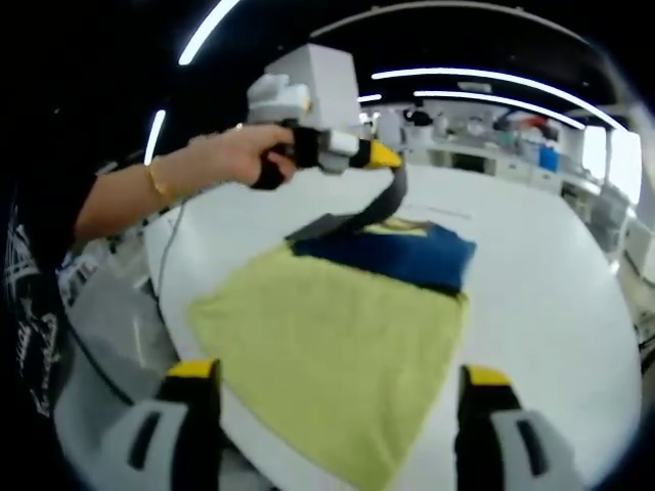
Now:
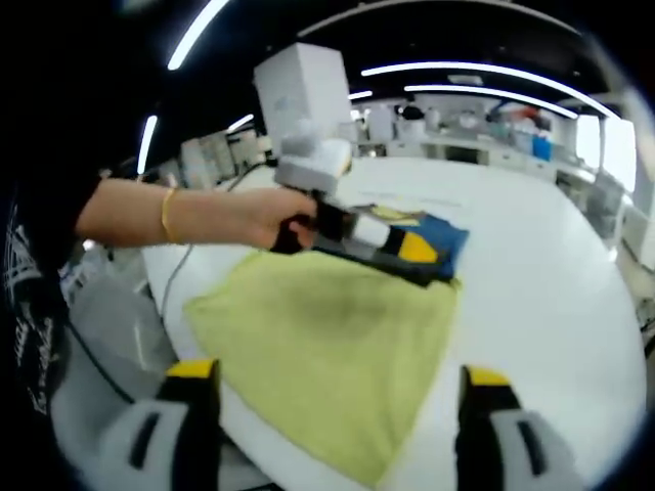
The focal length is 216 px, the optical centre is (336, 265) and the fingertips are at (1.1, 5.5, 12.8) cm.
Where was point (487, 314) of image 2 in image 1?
[492, 328]
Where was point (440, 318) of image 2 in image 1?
[445, 331]
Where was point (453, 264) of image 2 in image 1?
[460, 277]
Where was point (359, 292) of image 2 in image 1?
[363, 301]
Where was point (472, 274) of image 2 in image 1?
[477, 287]
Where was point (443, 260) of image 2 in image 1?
[450, 272]
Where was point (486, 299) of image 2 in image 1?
[491, 313]
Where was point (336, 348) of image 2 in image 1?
[338, 356]
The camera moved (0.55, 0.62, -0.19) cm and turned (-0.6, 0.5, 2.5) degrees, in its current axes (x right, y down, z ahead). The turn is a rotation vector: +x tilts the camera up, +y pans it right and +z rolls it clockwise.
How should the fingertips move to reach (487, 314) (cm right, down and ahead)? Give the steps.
Same point in image 1: (492, 328)
Lens distortion: too large to triangulate
Depth: about 19.7 cm
Right of the camera: about 17.3 cm
Down from the camera: about 5.5 cm
From the fingertips = (right, down, depth) - fingertips = (17.3, 5.5, 19.7) - (1.1, 5.5, 12.8) = (16.2, 0.0, 6.9) cm
If I closed now, would that point be between the fingertips? no
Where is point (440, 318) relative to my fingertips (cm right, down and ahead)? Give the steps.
Same point in image 1: (445, 331)
Lens distortion: too large to triangulate
Depth: about 21.0 cm
Right of the camera: about 11.4 cm
Down from the camera: about 5.7 cm
From the fingertips = (right, down, depth) - fingertips = (11.4, 5.7, 21.0) - (1.1, 5.5, 12.8) = (10.3, 0.2, 8.2) cm
If I closed now, would that point be between the fingertips? no
